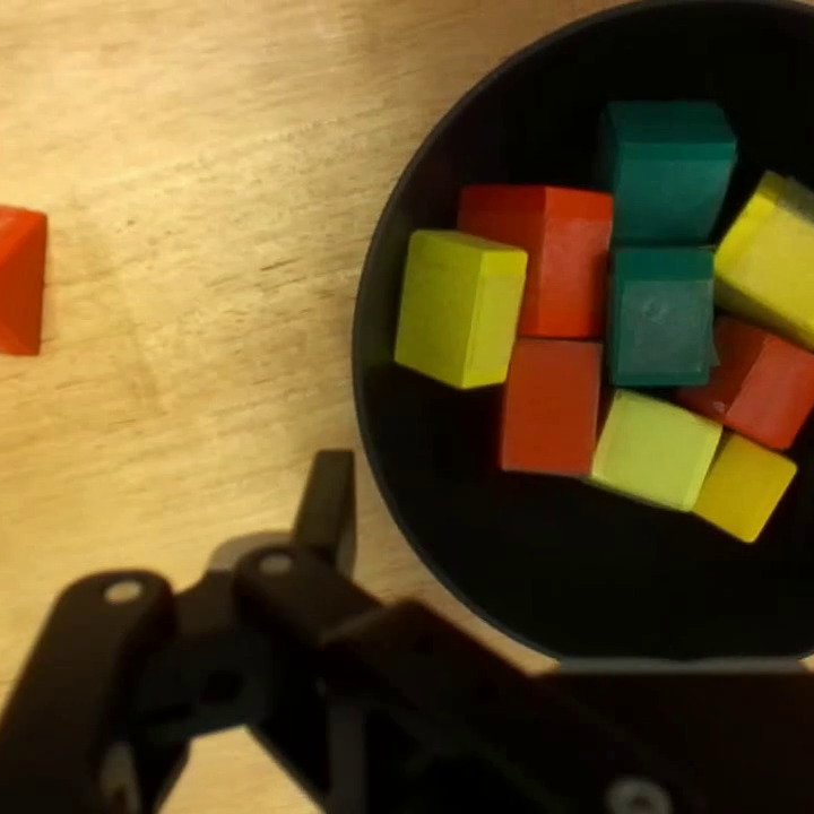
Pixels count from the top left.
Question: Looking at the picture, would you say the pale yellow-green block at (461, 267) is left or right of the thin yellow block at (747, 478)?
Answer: left

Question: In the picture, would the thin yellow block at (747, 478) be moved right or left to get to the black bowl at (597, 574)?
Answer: left

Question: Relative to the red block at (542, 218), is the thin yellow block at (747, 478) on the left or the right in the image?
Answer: right

